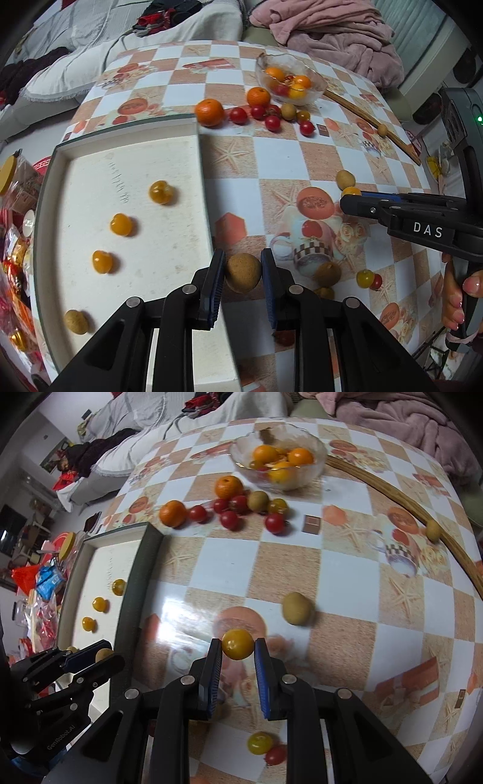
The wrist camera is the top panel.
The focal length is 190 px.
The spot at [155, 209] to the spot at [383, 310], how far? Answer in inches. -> Approx. 12.4 inches
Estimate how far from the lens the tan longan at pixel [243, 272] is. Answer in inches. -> Approx. 4.1 inches
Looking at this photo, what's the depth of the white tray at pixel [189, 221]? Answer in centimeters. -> Approx. 17.5 centimeters
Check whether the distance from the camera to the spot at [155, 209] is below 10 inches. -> Yes
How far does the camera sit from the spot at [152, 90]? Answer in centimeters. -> Approx. 24.2 centimeters
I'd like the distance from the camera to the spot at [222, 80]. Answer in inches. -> Approx. 10.7 inches
